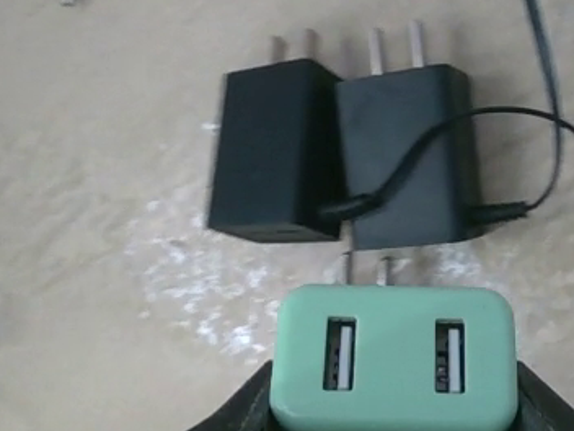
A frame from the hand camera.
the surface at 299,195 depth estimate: 20 centimetres.
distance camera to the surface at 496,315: 12 centimetres.
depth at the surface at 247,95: 21 centimetres.
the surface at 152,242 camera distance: 27 centimetres.
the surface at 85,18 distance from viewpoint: 28 centimetres.
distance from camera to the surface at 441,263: 22 centimetres.
